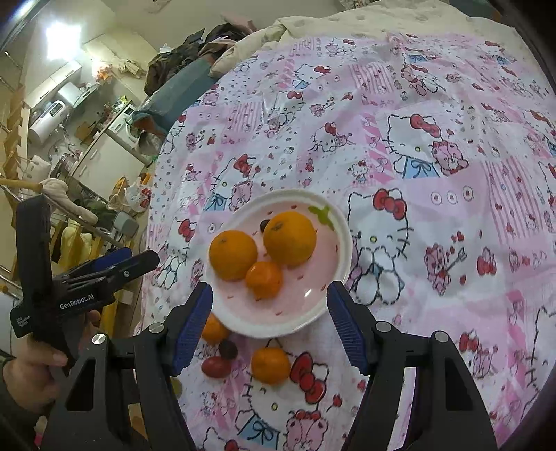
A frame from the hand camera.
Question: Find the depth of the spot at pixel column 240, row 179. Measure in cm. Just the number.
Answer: 37

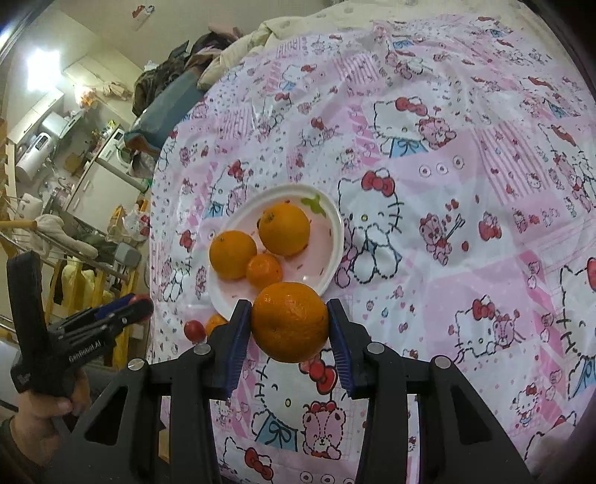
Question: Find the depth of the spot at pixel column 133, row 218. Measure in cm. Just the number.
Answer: 170

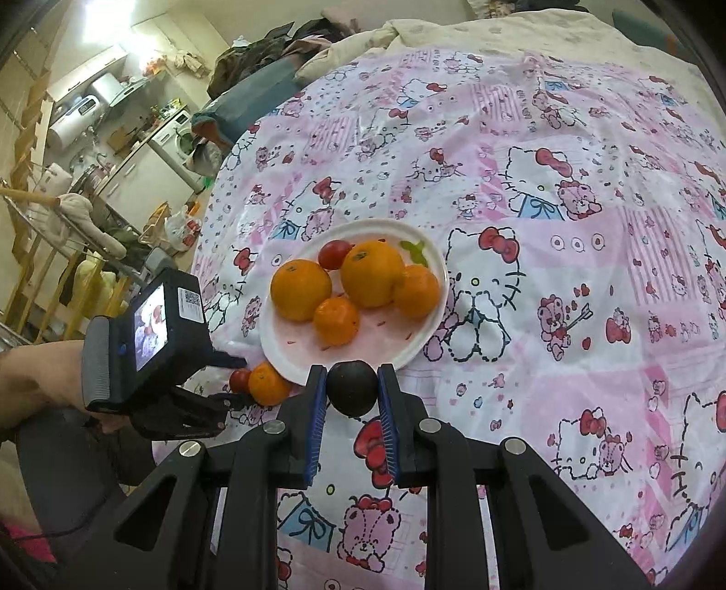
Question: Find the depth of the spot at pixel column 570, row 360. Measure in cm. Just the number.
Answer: 18

